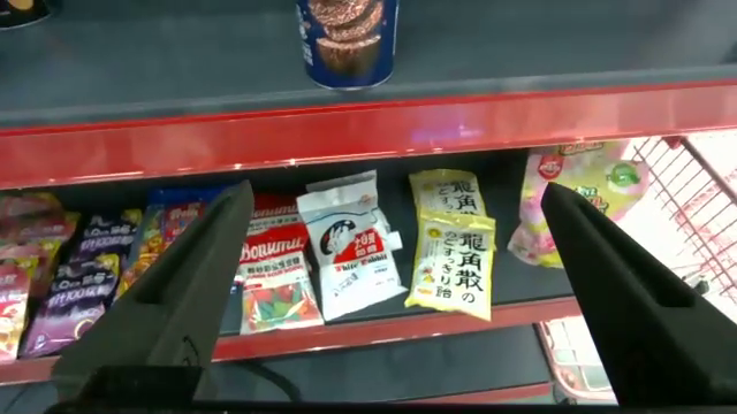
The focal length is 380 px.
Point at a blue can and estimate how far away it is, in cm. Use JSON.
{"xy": [346, 41], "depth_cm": 23.4}
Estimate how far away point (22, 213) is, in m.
0.71
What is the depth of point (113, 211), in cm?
70.7
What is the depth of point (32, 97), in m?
0.26
